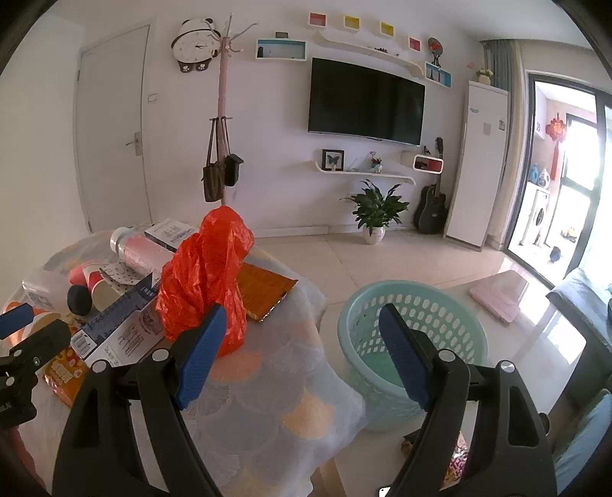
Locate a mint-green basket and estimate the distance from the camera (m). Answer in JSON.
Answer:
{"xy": [453, 334], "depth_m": 0.374}

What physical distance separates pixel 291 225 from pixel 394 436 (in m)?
1.82

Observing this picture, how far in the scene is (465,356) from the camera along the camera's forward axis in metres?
0.31

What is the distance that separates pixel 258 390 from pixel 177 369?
5.52 inches

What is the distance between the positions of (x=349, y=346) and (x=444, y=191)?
8.178ft

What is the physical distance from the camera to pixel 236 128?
154.2 centimetres

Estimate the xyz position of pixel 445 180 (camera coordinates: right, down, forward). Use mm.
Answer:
(1489, -734, 2140)

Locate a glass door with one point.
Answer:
[566, 172]

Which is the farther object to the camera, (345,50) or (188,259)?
(345,50)

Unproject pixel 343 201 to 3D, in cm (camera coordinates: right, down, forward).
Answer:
(32.5, -41.6, 202.9)

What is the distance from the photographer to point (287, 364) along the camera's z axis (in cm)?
20.7

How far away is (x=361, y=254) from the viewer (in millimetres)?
1840

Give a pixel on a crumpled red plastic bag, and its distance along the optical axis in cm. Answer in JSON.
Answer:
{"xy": [207, 283], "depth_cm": 18.5}

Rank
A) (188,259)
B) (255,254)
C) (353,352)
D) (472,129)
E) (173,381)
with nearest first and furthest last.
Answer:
(173,381) → (188,259) → (353,352) → (255,254) → (472,129)

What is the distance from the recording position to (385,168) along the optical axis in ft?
6.45

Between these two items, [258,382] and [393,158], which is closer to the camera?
[258,382]

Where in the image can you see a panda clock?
(195, 46)

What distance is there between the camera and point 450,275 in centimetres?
162.2

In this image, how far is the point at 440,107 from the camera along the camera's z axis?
174.5cm

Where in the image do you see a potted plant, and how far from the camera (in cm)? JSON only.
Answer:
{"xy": [377, 214], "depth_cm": 180.9}

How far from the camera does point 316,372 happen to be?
0.681ft

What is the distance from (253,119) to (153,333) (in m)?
1.72

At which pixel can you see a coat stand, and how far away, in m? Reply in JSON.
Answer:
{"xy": [222, 96], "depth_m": 1.240}
